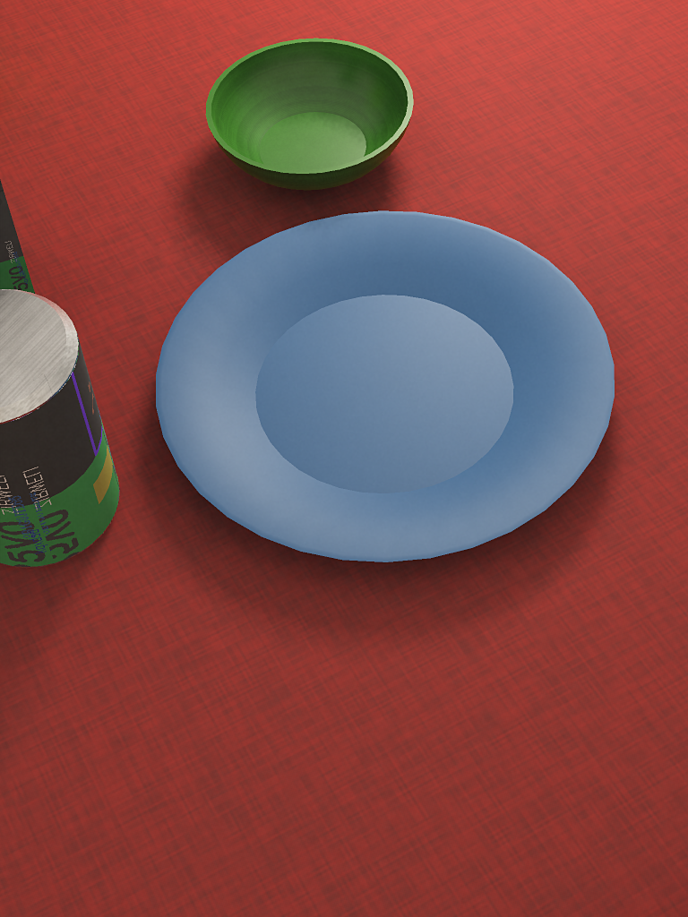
[request] Is the bowl seen at x=310, y=112 nearer to the camera than the plate seen at x=384, y=386, or the other way round?
[reply] plate
[request] Let me know how far beyond the spot at pixel x=461, y=662 the spot at pixel x=214, y=305 sits along the viewing direction. Give it in inches. A rough figure will do. Number only.
[reply] 4
[request] How far does the camera sit from the spot at pixel x=245, y=331 in inches? A rough figure will do. Number only.
[reply] 29
[request] The spot at pixel x=321, y=221 or the spot at pixel x=495, y=529, farther from camera?
[reply] spot at pixel x=321, y=221
[request] Is the spot at pixel x=632, y=111 at less than 70in from the camera?
[reply] Yes
